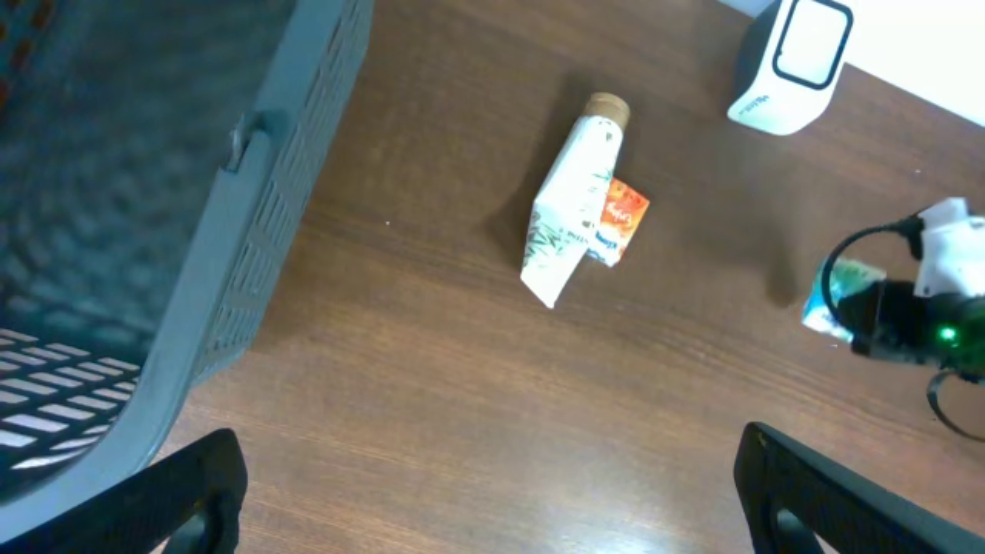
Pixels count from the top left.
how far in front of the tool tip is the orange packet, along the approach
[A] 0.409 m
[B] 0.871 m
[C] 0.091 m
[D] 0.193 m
[A]
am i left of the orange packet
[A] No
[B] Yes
[B]
